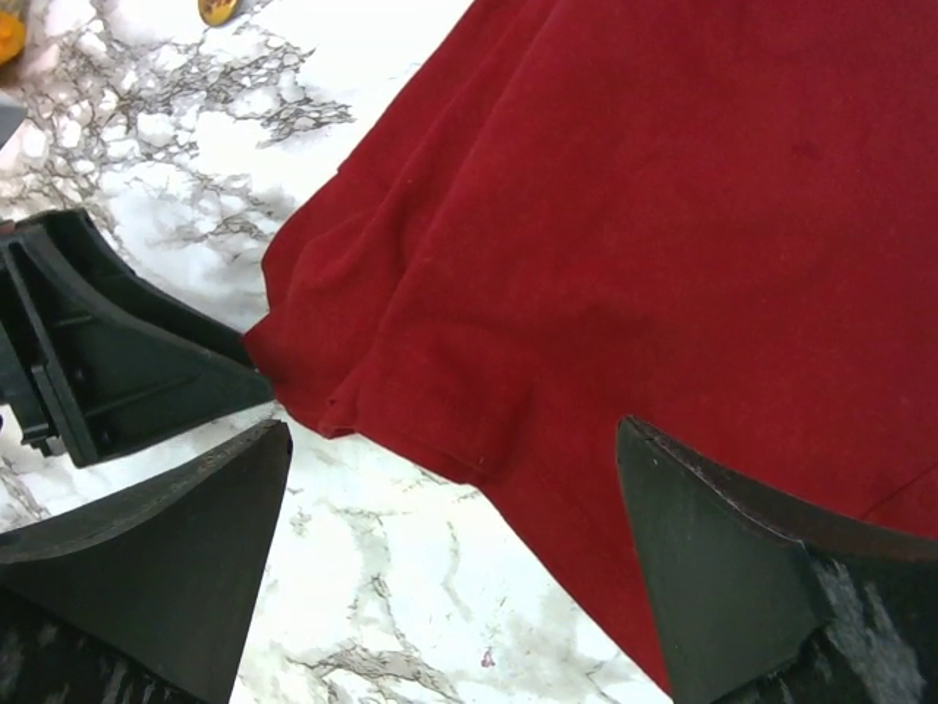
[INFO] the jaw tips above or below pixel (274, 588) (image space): above
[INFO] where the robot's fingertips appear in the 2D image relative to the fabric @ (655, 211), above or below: below
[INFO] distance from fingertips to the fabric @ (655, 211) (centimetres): 14
